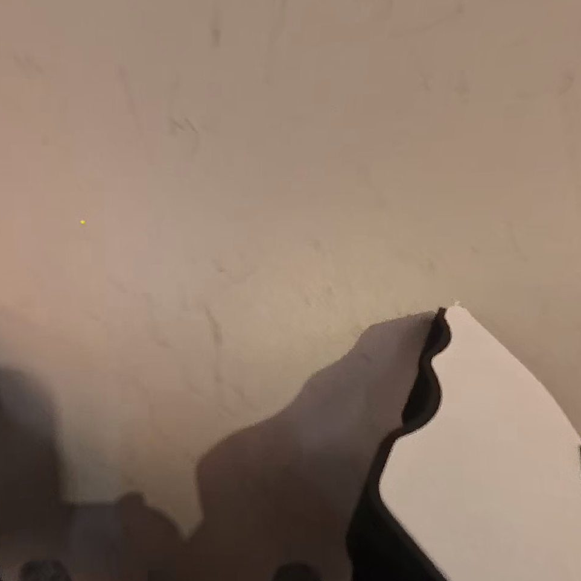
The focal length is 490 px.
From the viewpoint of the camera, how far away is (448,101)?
16.0 cm

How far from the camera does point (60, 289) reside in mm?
123

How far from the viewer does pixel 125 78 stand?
13.7 cm

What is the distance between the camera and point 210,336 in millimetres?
132

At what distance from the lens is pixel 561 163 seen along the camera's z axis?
0.541 feet

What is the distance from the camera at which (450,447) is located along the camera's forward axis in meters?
0.09

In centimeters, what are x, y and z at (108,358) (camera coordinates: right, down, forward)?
(-5.0, 1.9, 12.4)

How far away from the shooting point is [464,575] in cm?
6.6

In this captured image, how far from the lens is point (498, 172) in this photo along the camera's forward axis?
0.525ft

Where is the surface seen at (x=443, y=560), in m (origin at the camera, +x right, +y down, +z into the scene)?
(0.018, 0.035, 0.067)

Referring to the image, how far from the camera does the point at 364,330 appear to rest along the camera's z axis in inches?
5.62
